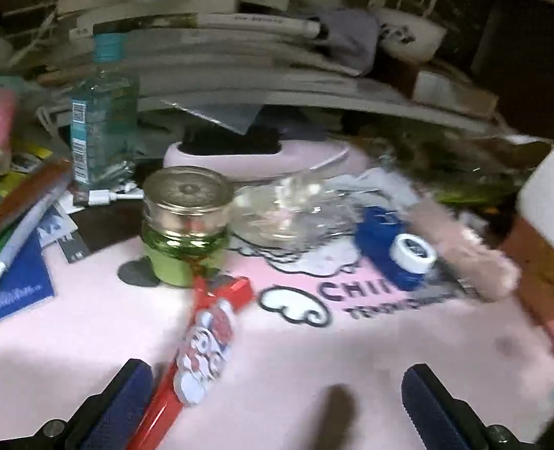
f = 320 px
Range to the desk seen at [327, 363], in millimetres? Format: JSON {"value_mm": 136}
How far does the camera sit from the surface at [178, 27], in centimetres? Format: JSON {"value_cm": 25.7}
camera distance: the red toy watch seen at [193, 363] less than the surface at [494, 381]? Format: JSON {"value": true}
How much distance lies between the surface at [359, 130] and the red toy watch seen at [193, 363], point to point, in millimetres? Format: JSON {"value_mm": 380}
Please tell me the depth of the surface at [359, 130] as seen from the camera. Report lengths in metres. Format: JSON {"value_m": 0.405}
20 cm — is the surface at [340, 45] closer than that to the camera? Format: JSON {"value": false}
